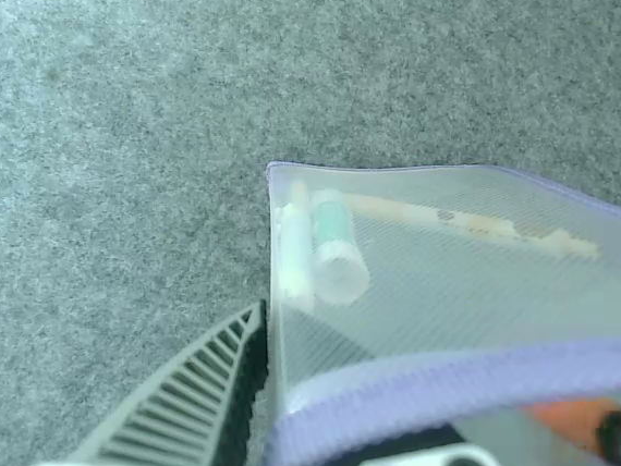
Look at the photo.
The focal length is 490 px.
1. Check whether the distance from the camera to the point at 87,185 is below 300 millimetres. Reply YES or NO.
YES
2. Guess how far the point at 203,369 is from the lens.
103 millimetres
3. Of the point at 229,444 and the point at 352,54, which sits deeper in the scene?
The point at 352,54
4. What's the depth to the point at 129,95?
256 millimetres
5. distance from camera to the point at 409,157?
289 millimetres
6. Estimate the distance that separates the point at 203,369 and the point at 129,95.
196 millimetres
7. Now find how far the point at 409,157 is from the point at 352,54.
67 millimetres
